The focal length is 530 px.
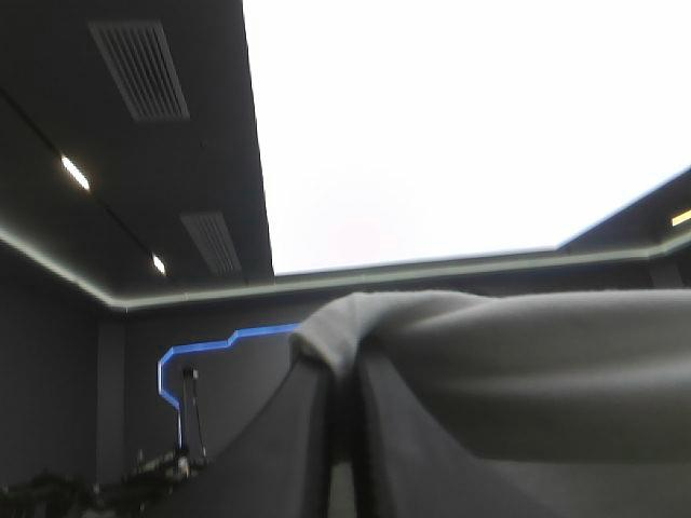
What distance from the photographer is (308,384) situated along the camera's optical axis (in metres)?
0.092

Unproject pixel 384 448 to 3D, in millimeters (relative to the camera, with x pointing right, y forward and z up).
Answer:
(6, 74, -30)

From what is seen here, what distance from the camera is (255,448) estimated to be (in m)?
0.074

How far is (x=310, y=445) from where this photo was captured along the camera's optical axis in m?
0.077

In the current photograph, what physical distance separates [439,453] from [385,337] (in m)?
0.056

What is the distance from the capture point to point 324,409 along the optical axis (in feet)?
0.298

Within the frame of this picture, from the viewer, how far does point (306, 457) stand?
0.238 ft

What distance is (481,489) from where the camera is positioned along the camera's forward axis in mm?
64

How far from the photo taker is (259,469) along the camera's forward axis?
0.068 metres

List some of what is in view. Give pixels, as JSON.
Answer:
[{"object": "T-shirt", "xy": [507, 356]}]

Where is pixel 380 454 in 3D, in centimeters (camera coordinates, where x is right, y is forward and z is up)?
(0.5, 7.2, -3.0)

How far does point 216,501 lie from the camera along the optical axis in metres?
0.061
